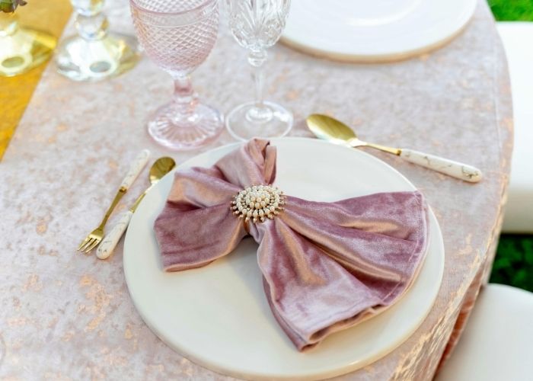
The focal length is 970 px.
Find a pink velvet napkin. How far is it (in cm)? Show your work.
Location: (298, 242)
Edges: (166, 206), (415, 276)
Size in pixels = √((415 - 166)² + (276 - 206)²) = 259 px
Actual size ≈ 22.6 cm
Depth = focal length × actual size / size in pixels = 970 × 22.6 / 259 = 84.6 cm
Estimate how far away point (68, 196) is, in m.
0.96
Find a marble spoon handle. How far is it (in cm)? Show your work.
Location: (442, 165)
Edges: (400, 152), (480, 177)
Size in pixels = √((480 - 400)² + (177 - 152)²) = 84 px
Actual size ≈ 8.2 cm
Depth = focal length × actual size / size in pixels = 970 × 8.2 / 84 = 94.7 cm
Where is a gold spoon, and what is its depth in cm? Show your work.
Location: (413, 156)
Edges: (306, 120), (480, 177)
Size in pixels = √((480 - 306)² + (177 - 120)²) = 183 px
Actual size ≈ 18.7 cm
Depth = focal length × actual size / size in pixels = 970 × 18.7 / 183 = 99.1 cm
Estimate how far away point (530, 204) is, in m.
1.27
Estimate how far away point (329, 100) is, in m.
1.05
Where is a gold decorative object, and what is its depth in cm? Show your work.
Location: (258, 203)
Edges: (229, 207), (285, 198)
Size in pixels = √((285 - 229)² + (207 - 198)²) = 57 px
Actual size ≈ 5.0 cm
Depth = focal length × actual size / size in pixels = 970 × 5.0 / 57 = 85.1 cm
